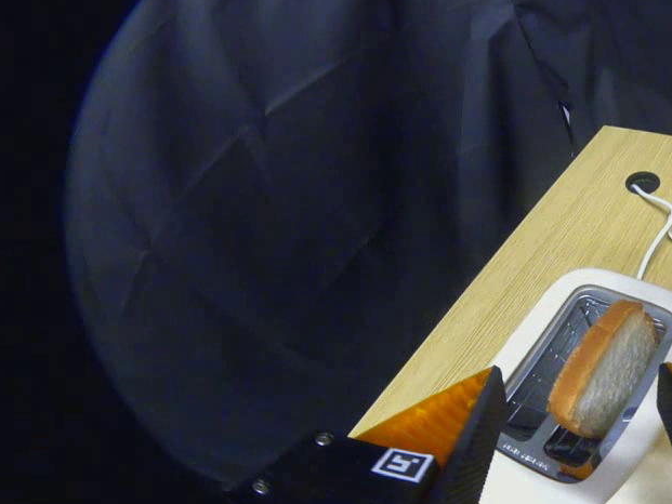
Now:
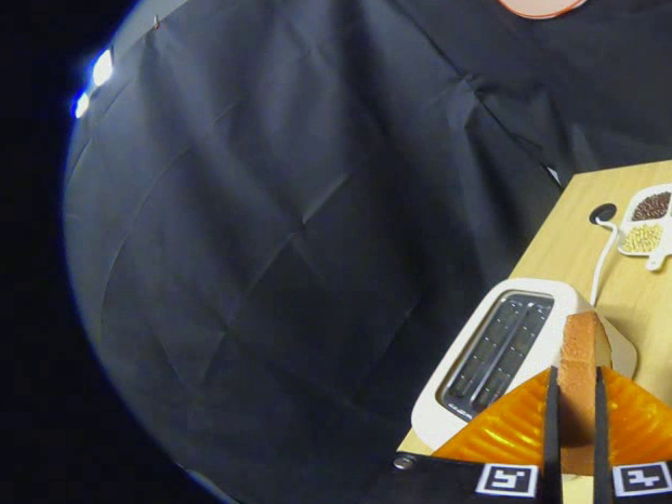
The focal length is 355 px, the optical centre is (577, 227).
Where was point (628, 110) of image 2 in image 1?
out of view
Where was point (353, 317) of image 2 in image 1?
[301, 243]
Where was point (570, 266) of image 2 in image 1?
[601, 236]
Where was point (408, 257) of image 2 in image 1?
[379, 178]
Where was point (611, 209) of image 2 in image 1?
[653, 180]
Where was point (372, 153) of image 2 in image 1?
[374, 46]
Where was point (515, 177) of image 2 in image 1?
[524, 105]
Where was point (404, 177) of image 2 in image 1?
[400, 83]
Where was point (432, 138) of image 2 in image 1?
[447, 45]
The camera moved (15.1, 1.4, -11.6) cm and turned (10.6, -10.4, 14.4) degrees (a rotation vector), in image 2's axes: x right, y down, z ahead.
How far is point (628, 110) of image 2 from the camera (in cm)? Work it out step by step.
In image 1: out of view, so can't triangulate
Depth: about 82.2 cm
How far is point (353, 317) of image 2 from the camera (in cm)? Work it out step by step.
In image 1: (301, 243)
Lens distortion: too large to triangulate
Depth: about 75.0 cm
